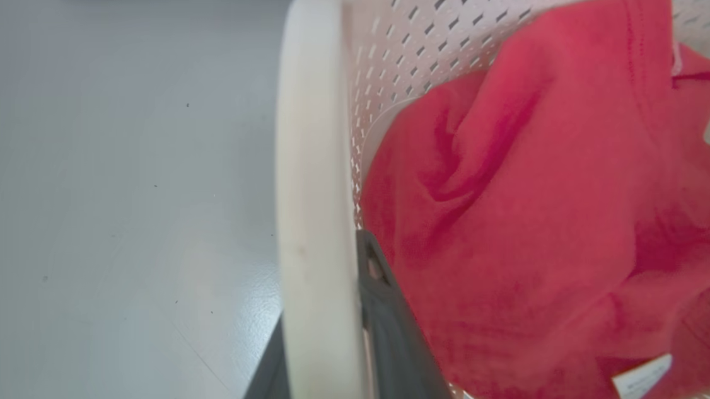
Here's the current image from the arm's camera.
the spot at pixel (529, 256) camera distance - 4.8 in.
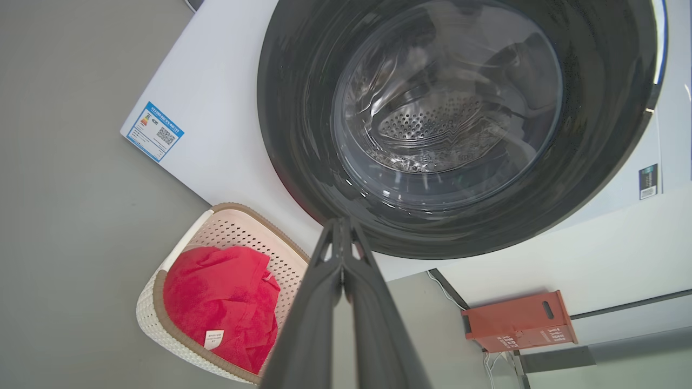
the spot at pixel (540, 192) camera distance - 14.7 in.
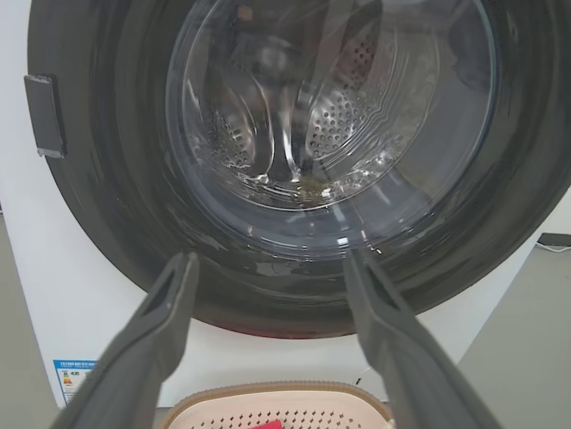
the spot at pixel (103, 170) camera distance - 12.6 in.
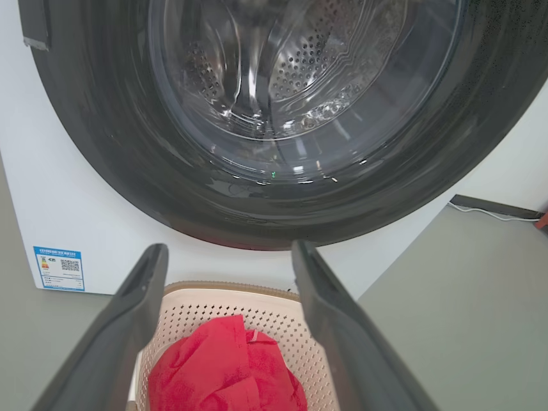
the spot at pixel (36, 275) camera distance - 18.3 in.
